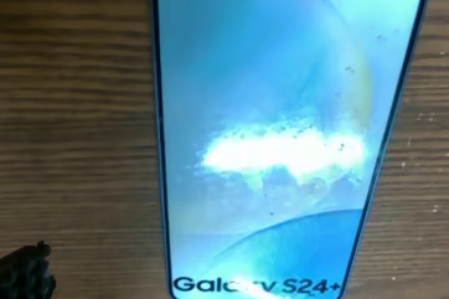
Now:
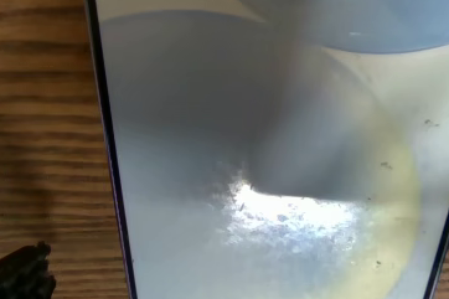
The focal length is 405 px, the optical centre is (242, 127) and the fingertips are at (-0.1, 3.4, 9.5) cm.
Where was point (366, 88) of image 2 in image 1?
[338, 12]
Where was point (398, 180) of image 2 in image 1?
[357, 82]
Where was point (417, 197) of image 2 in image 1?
[371, 97]
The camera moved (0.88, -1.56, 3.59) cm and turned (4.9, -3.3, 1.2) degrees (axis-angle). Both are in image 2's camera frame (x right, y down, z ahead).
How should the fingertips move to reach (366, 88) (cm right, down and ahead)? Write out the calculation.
Same point in image 1: (338, 12)
Lens distortion: small
With the camera's turn undone = (338, 12) rotated by (-4.9, 3.3, -1.2) degrees = (359, 45)
Disparity in y = 45 - 88 = -43 px
Pixels from centre = 45 - 127 = -82 px
Depth = (focal length * move down - pixels from centre * move ahead) / disparity = (405 * (-1.56) - (-82) * 3.59) / (-43) = (-631.8 - (-294.38)) / (-43) = -337.42 / (-43) = 7.8 cm
Right of the camera = (x - centre x) * depth / focal length = (366 - 242) * 7.8 / 405 = 2.4 cm
Down from the camera = (y - centre y) * depth / focal length = (88 - 127) * 7.8 / 405 = -0.8 cm
From the fingertips = (right, down, depth) - fingertips = (2.4, -0.8, 7.8) - (-0.1, 3.4, 9.5) = (2.5, -4.2, -1.7) cm
Between the fingers? no
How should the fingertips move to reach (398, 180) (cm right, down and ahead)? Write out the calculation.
Same point in image 1: (357, 82)
Lens distortion: small
With the camera's turn undone = (357, 82) rotated by (-4.9, 3.3, -1.2) degrees = (381, 114)
Disparity in y = 114 - 180 = -66 px
Pixels from centre = 114 - 127 = -13 px
Depth = (focal length * move down - pixels from centre * move ahead) / disparity = (405 * (-1.56) - (-13) * 3.59) / (-66) = (-631.8 - (-46.67)) / (-66) = -585.13 / (-66) = 8.9 cm
Right of the camera = (x - centre x) * depth / focal length = (398 - 242) * 8.9 / 405 = 3.4 cm
Down from the camera = (y - centre y) * depth / focal length = (180 - 127) * 8.9 / 405 = 1.2 cm
From the fingertips = (right, down, depth) - fingertips = (3.4, 1.2, 8.9) - (-0.1, 3.4, 9.5) = (3.5, -2.2, -0.6) cm
Between the fingers? no
